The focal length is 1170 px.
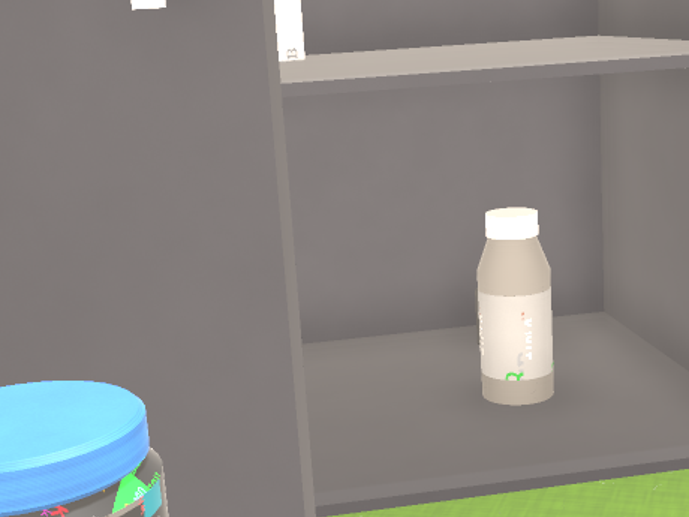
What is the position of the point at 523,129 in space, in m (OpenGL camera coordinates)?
(0.125, 0.090, -0.814)

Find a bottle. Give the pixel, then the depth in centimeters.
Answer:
(514, 310), 65.7 centimeters

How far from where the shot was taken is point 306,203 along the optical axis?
31.63 inches

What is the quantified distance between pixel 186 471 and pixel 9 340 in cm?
8.5

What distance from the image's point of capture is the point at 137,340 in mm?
447

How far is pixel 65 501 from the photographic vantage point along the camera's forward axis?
31.4 cm

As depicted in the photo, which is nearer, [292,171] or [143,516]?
[143,516]

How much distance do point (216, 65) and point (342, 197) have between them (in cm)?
39.4

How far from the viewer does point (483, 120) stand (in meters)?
0.808

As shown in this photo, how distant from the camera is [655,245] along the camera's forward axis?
740 millimetres

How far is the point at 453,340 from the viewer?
2.638ft

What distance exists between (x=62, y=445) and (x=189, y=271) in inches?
5.07

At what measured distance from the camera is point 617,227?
805mm

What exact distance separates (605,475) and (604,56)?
20.6cm

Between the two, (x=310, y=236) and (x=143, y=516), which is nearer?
(x=143, y=516)

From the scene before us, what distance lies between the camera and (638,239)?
76.7 centimetres

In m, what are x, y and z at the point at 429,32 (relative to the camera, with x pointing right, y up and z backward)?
(0.057, 0.153, -0.791)
